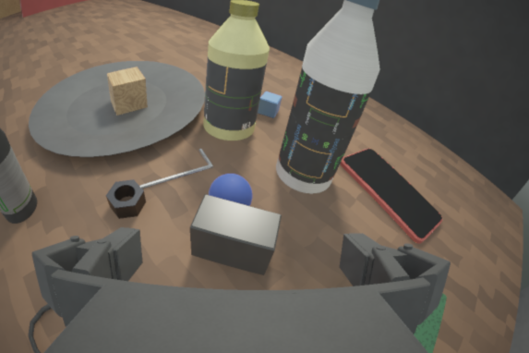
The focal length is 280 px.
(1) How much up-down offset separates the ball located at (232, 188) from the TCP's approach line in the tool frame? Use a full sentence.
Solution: Viewed through the wrist-mounted camera, the ball located at (232, 188) is displaced vertically from the gripper's boresight by 1.6 cm up.
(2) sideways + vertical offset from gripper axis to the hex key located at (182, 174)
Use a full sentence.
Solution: Aligning the claw with the hex key located at (182, 174) in the gripper's frame takes 6.3 cm left and 2.2 cm up.
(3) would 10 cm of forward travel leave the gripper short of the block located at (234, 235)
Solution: No.
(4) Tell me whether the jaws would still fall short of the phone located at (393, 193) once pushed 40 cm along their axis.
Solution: No.
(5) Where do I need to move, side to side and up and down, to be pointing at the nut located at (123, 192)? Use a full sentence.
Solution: Depth aside, aligning with the nut located at (123, 192) needs a move of 11.6 cm left and 0.8 cm up.
